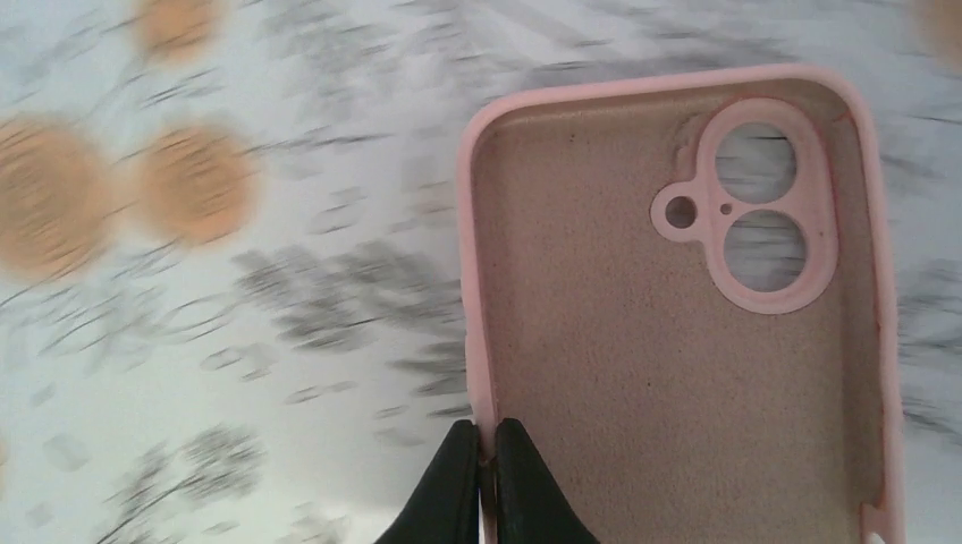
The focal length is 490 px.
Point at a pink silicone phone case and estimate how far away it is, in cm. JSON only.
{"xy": [681, 328], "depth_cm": 10.0}
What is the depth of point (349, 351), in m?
0.109
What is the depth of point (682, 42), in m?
0.099
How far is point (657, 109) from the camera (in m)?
0.100
